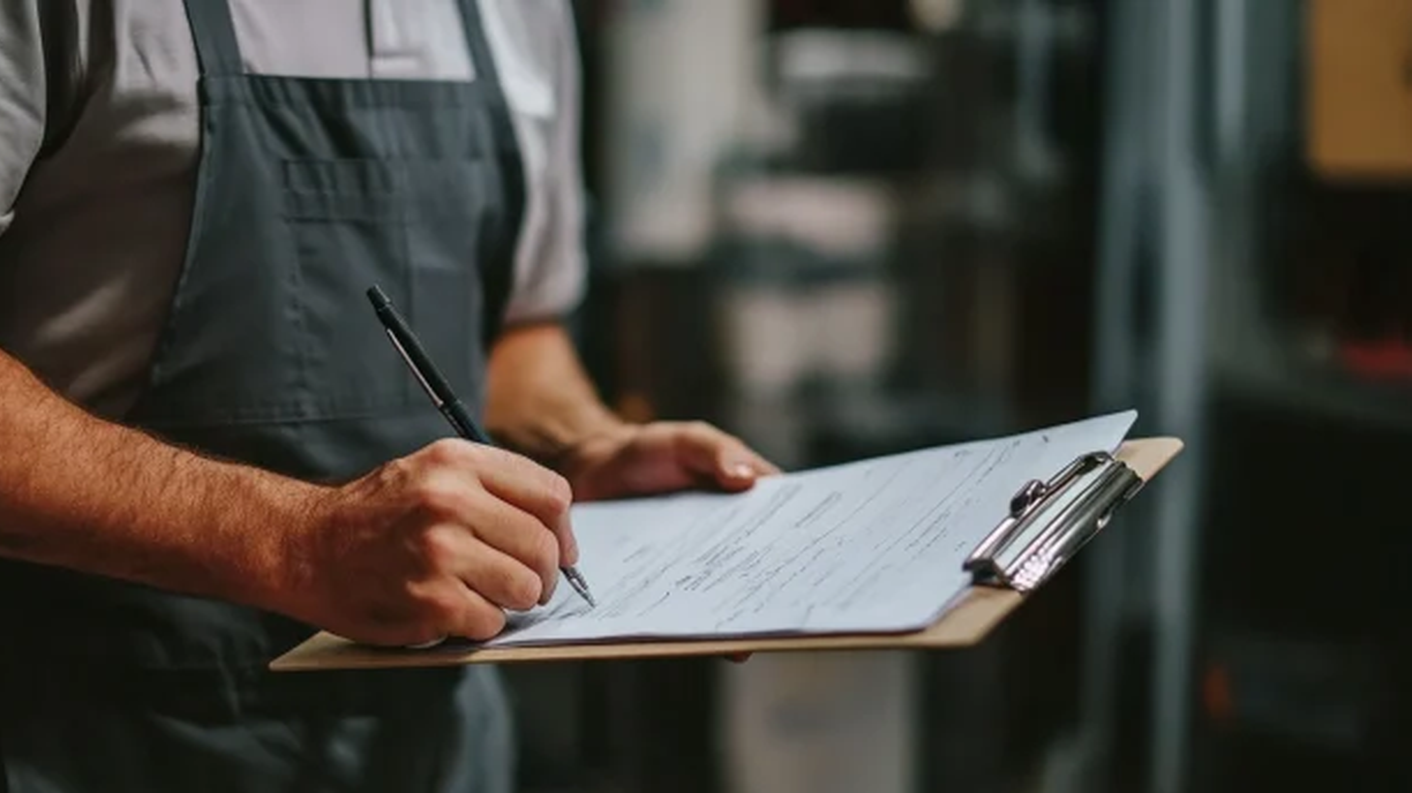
Measured from the camera, the white paper located at x=801, y=547 is 1.042 m away.
The camera sees the black pen located at x=444, y=395 at a depth of 1.060 m.
Measured from the camera, the metal clip on clipboard located at x=1053, y=522 is 0.969 m away.
Of the wooden clipboard board located at x=942, y=632 and point x=427, y=164, the one in front from the camera's view is the wooden clipboard board located at x=942, y=632.
The distance from the camera to point x=38, y=588 is 1.107 m.
The direct distance between the metal clip on clipboard located at x=1053, y=522 and point x=38, y=588 works out to 0.409 m.
The z-distance from the camera to point x=284, y=579 is 1.003 m.
